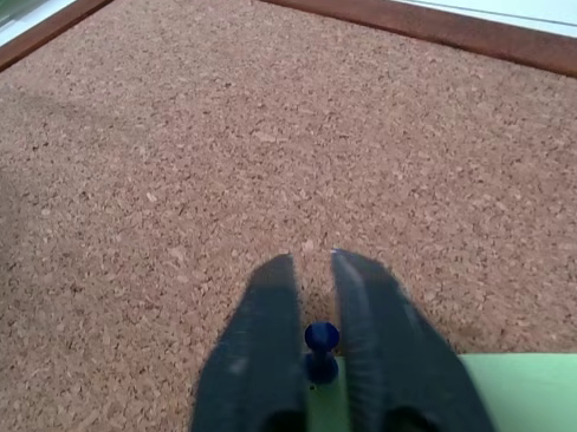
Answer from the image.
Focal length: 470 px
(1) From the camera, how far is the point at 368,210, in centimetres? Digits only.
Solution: 12.9
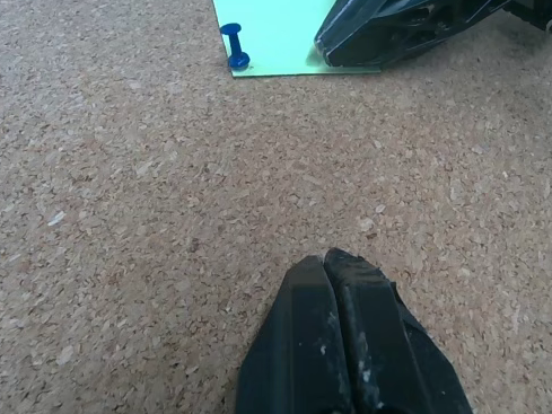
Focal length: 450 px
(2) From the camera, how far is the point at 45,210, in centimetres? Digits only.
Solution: 11.4
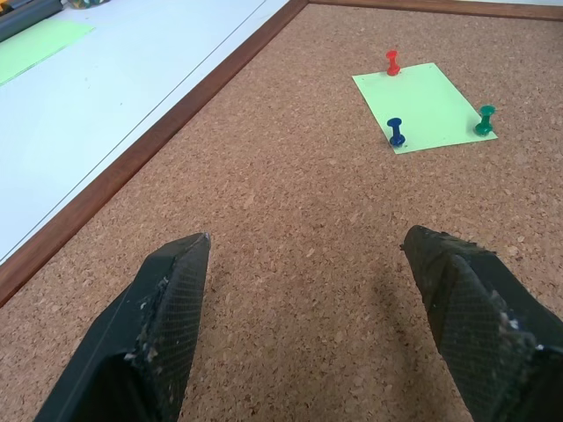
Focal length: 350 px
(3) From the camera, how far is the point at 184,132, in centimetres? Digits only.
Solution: 20.9
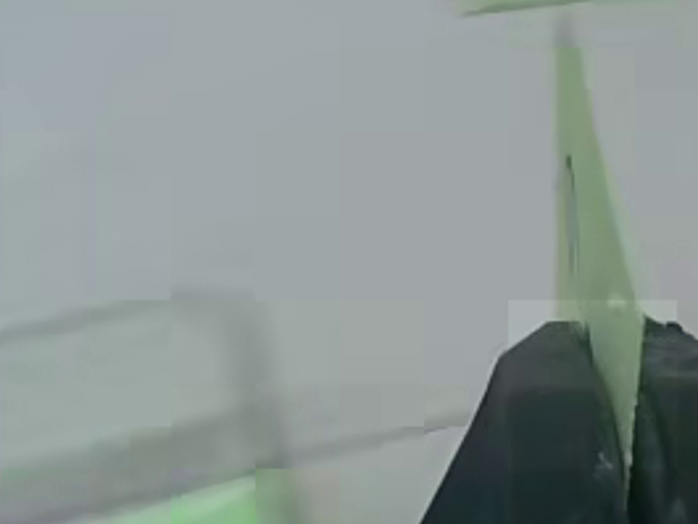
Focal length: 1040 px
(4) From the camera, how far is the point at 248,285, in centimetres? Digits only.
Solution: 28.6
